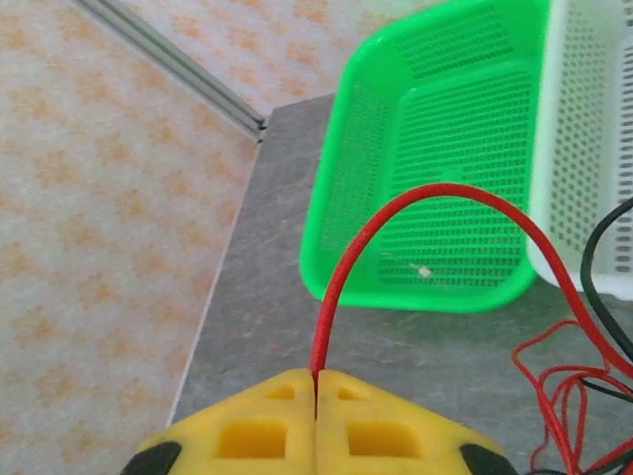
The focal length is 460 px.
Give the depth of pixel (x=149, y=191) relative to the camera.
0.765 m
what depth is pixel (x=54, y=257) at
0.656 m
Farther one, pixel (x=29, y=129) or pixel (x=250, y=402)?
Pixel (x=29, y=129)
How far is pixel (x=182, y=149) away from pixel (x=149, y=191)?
0.100 m
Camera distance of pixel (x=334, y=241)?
0.550 m
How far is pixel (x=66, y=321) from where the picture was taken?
0.671 m
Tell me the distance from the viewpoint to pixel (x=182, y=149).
0.810 m
